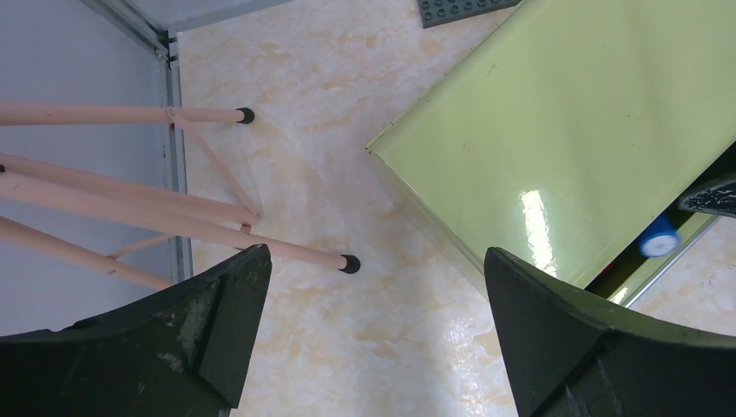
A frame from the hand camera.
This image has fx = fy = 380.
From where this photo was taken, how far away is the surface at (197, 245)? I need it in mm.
Around 450 mm.
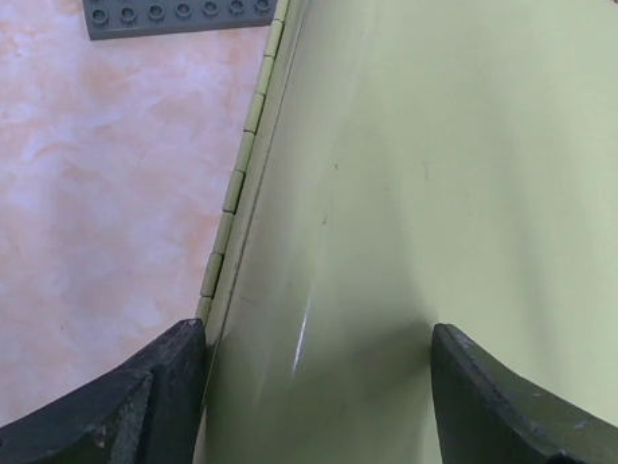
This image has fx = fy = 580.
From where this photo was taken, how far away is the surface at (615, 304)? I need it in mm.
Around 176 mm.
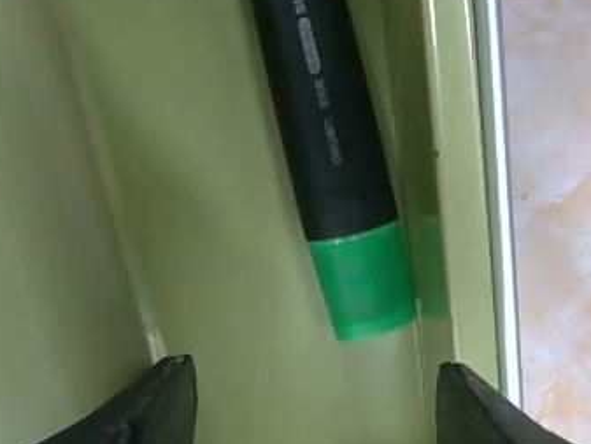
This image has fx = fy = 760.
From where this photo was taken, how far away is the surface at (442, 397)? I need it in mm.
Around 132 mm.
